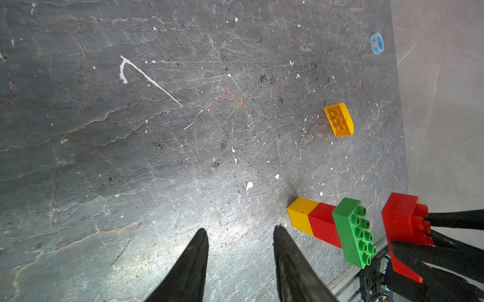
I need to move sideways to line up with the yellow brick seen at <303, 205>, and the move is 92 mm right.
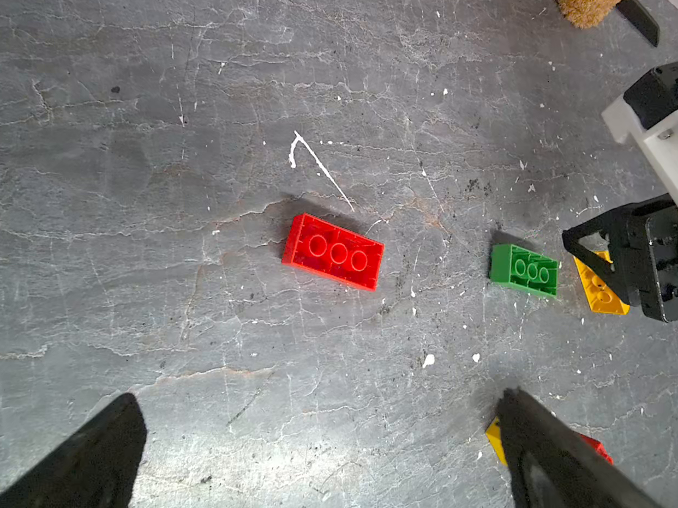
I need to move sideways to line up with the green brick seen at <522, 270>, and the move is 171 mm right.
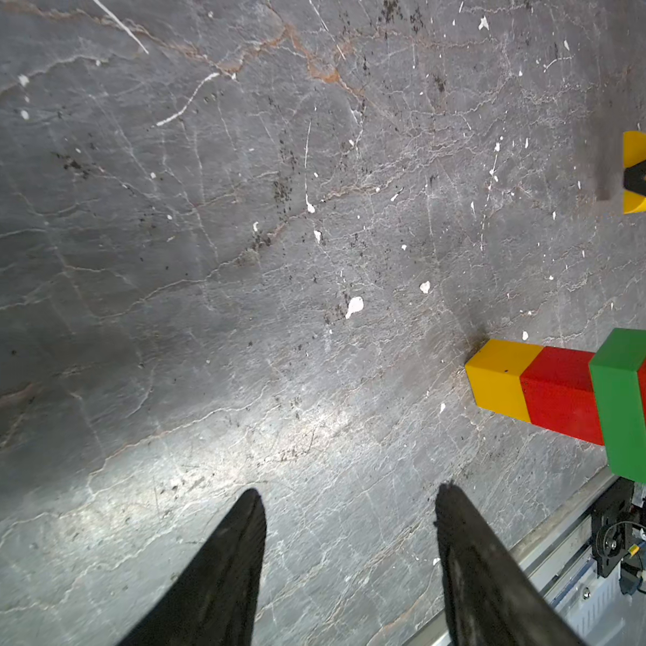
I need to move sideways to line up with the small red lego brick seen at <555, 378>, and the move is 108 mm right.
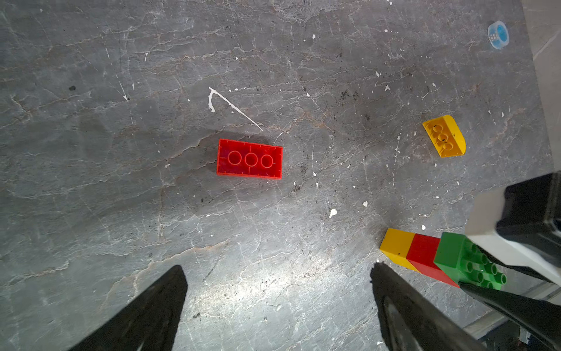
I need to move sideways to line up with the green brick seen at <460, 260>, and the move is 160 mm right.
